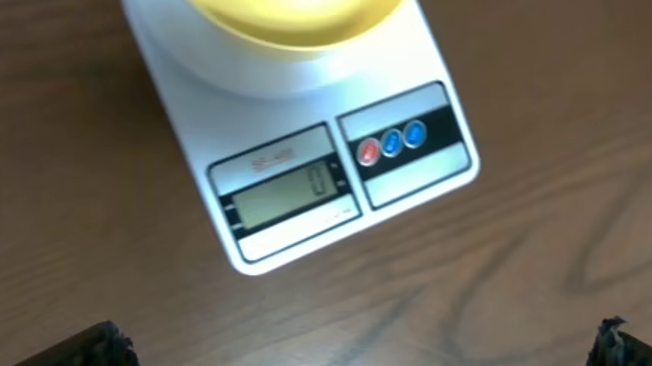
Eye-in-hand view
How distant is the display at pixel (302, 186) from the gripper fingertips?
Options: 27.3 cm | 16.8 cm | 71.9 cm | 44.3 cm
16.8 cm
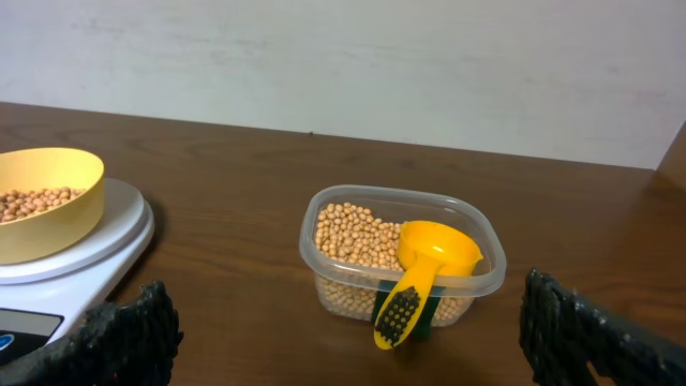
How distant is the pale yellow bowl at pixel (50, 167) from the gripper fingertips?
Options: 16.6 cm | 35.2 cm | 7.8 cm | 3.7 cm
35.2 cm
